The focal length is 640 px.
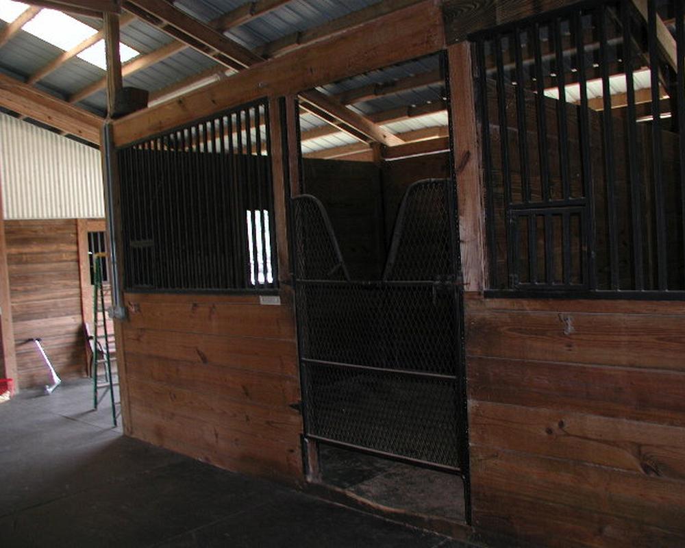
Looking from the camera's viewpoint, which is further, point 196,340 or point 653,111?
point 196,340

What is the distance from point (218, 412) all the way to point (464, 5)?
7.49 ft

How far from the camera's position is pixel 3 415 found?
5152 mm

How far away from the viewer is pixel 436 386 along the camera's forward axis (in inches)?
138

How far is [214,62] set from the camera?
5.58 m

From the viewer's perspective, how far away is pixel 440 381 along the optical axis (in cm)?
236

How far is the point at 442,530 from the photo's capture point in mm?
2402

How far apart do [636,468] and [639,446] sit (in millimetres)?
67

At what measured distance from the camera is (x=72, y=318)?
22.3 feet

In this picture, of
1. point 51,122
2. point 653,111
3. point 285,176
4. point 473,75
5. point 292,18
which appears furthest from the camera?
point 51,122

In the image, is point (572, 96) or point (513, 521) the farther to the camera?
point (572, 96)

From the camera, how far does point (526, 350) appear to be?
6.86ft

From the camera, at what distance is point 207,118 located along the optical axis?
127 inches

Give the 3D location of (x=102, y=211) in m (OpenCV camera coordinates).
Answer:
(-2.61, -0.68, 7.01)

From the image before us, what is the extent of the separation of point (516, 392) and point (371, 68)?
4.30 ft

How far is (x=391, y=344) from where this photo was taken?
14.2ft

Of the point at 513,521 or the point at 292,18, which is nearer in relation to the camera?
the point at 513,521

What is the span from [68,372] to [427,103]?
179 inches

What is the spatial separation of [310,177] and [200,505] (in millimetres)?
2245

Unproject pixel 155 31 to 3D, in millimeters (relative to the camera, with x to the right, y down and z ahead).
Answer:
(-1492, -1933, 5129)

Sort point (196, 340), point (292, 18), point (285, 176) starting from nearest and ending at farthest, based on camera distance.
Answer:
point (285, 176) → point (196, 340) → point (292, 18)

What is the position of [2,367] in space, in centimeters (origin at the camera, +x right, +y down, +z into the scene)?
(-320, 88, 607)

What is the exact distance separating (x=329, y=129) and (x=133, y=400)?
3.71 meters
